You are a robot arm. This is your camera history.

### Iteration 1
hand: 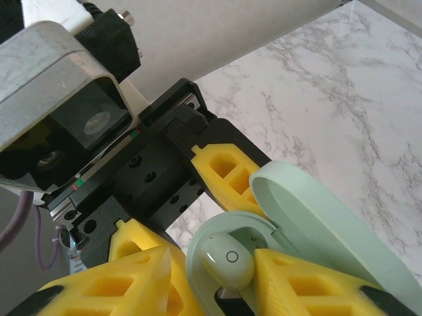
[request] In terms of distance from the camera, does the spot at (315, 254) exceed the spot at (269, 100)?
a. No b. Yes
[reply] a
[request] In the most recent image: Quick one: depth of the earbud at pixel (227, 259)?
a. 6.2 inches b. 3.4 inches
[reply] b

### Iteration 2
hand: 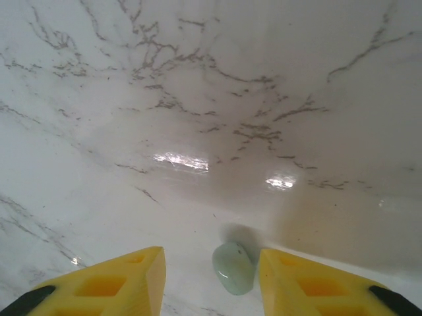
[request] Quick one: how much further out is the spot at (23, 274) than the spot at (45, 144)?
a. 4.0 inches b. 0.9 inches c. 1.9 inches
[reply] a
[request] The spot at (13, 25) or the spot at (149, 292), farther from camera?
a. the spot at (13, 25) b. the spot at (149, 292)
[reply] a
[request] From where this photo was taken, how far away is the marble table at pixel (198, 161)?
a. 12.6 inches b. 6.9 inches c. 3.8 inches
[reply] c
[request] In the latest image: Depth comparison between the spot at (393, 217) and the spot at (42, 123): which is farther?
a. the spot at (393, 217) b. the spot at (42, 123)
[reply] b
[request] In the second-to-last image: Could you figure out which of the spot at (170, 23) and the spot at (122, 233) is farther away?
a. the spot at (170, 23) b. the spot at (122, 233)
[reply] a
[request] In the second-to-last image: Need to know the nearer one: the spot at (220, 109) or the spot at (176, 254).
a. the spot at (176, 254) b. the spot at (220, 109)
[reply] a
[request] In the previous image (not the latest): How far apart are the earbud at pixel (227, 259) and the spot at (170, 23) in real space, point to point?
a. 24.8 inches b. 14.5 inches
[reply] a
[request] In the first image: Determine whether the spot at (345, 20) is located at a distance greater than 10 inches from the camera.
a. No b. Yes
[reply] b
